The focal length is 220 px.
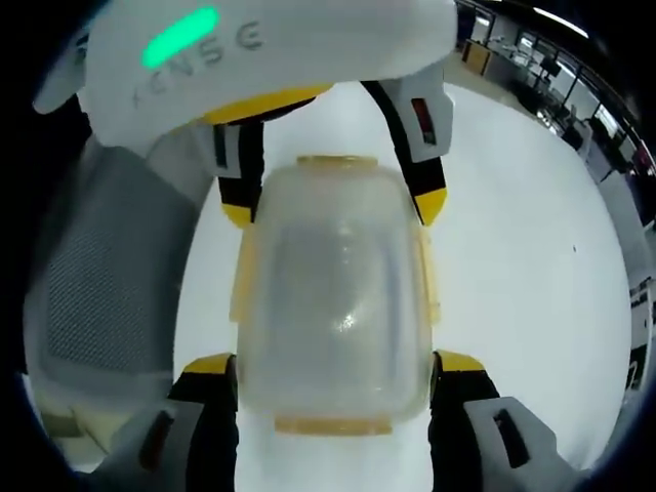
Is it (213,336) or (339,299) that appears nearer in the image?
(339,299)

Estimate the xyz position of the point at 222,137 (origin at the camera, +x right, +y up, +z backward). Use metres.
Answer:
(-0.055, 0.058, -0.088)

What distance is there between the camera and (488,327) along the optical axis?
16.7cm

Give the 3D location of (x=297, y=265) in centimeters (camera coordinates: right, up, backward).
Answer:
(-2.6, -1.0, -16.2)

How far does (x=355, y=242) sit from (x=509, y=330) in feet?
0.645

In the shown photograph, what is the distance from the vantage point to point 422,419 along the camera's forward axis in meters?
0.137

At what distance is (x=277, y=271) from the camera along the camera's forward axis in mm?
160

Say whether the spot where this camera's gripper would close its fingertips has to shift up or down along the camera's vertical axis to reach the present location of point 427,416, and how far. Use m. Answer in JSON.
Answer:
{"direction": "down", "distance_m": 0.092}

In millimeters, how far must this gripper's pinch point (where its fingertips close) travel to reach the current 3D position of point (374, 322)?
25

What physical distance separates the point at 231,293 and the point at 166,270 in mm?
104

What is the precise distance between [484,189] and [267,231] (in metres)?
0.280

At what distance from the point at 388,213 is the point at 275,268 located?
100 mm

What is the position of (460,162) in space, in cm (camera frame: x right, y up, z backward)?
(18.7, 13.0, -25.4)

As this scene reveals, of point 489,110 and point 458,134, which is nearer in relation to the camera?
point 458,134

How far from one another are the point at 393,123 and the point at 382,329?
0.413 feet

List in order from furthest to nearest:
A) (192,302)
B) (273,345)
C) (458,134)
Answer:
(458,134)
(192,302)
(273,345)

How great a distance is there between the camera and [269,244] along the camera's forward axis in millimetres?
165

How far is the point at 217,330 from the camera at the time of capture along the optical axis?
0.570 feet

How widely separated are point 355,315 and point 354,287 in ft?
0.066

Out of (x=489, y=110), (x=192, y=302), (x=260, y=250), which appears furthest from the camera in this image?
(x=489, y=110)

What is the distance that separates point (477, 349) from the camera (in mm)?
160

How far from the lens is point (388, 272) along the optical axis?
15.5cm

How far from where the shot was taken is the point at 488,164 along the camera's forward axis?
10.12 inches

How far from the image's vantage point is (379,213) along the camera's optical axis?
0.565 ft

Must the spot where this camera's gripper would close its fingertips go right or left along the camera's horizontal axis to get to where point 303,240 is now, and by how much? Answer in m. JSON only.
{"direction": "left", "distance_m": 0.033}

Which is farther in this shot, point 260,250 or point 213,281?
point 213,281

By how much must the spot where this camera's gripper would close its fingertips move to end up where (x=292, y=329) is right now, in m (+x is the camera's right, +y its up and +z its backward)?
(-0.039, 0.001, -0.016)
